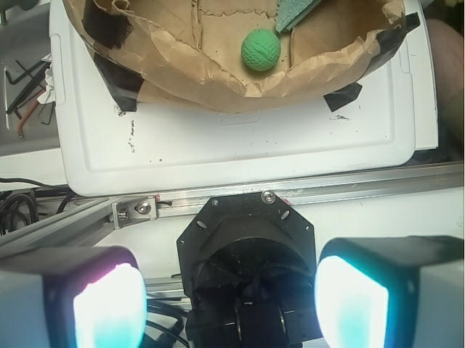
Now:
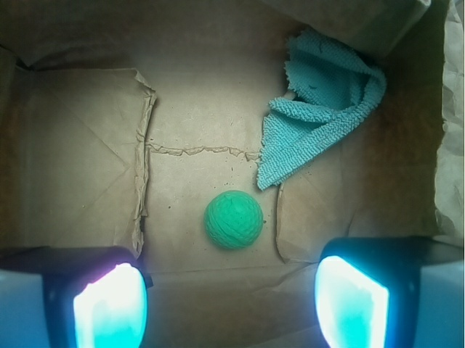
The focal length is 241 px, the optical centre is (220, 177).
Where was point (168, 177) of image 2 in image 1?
[214, 31]
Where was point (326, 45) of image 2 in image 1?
out of view
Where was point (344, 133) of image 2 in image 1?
out of view
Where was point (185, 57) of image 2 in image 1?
out of view
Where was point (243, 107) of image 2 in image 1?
out of view
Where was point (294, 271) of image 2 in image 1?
[304, 92]
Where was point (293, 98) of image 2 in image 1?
out of view
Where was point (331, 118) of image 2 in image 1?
out of view
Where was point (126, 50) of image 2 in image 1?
out of view
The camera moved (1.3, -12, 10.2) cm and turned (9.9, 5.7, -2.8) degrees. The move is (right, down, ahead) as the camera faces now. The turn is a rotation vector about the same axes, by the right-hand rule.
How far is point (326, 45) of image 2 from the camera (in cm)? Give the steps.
Match in image 1: out of view, so can't triangulate
Depth ≈ 14.8 cm
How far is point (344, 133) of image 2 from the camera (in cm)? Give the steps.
Match in image 1: out of view, so can't triangulate
Depth ≈ 15.5 cm
